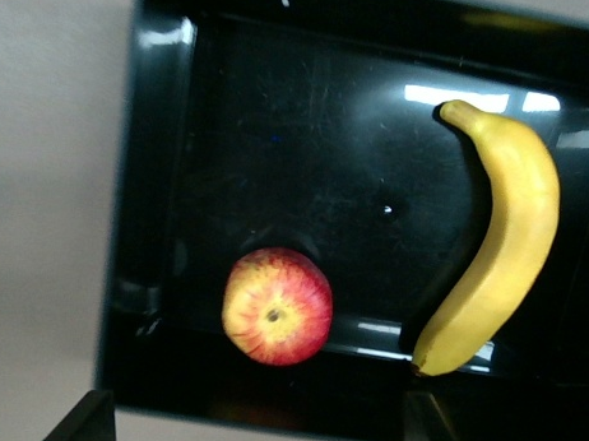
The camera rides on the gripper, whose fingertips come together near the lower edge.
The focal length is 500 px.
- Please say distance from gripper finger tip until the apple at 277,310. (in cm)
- The separation between the fingertips and the apple at 277,310 measures 13.2 cm.
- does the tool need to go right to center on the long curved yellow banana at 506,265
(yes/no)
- Yes
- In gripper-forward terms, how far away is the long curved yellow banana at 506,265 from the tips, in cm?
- The forward offset of the long curved yellow banana at 506,265 from the gripper's fingertips along the gripper's pointing direction is 15.2 cm.
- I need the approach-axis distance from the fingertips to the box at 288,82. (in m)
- Projected onto the approach axis, the distance from the fingertips to the box at 288,82 comes to 0.180 m.
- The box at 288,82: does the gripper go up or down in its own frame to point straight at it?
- To aim directly at the box at 288,82, the end effector must shift, in its own frame, up.
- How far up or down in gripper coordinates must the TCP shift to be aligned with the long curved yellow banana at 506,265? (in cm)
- For the arm to point straight at the long curved yellow banana at 506,265, its up/down shift in the end effector's frame is 2.9 cm up.
